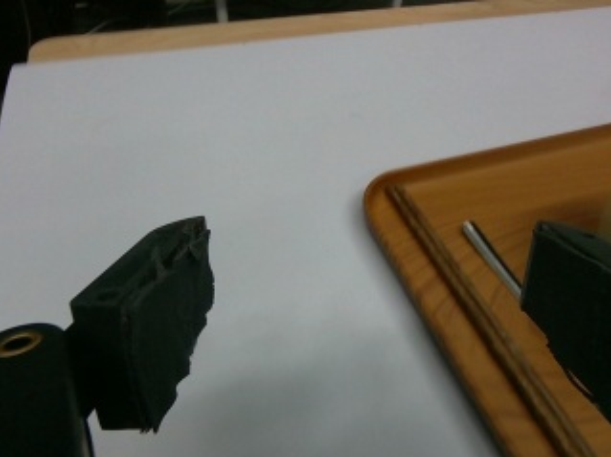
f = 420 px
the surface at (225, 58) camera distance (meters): 0.386
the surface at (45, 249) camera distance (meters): 0.234
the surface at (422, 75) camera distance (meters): 0.379
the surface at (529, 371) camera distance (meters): 0.187
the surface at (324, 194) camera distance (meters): 0.270
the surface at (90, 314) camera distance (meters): 0.067
